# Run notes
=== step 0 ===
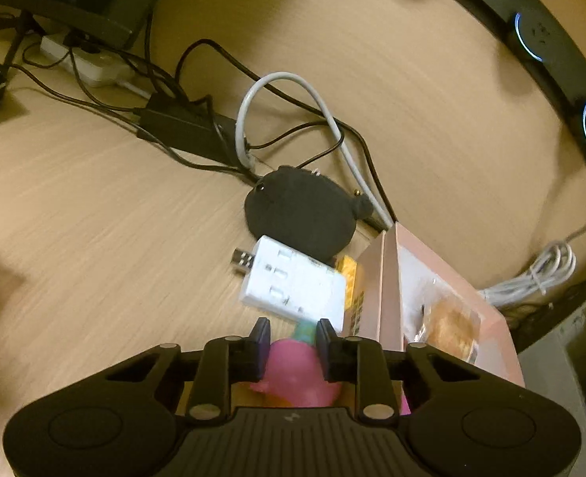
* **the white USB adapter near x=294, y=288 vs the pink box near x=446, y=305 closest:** The white USB adapter
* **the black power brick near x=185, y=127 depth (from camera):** 26.0cm
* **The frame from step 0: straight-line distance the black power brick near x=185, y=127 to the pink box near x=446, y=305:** 31.1cm
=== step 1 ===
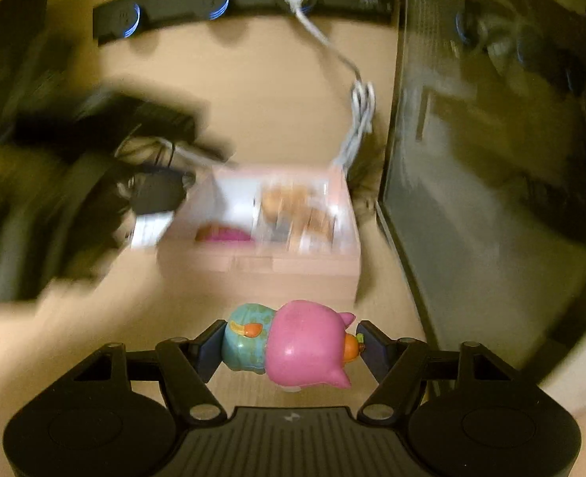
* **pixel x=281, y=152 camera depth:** 48.7cm
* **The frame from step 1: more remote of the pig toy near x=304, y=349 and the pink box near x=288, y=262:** The pink box
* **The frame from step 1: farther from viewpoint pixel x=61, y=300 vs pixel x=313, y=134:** Pixel x=313, y=134
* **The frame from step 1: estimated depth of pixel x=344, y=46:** 38.3cm
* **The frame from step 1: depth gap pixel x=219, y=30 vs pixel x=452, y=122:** 14.6cm
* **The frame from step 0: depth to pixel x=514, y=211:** 29.4cm
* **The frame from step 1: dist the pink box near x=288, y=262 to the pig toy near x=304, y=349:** 16.1cm
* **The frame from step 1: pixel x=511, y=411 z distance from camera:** 4.3cm
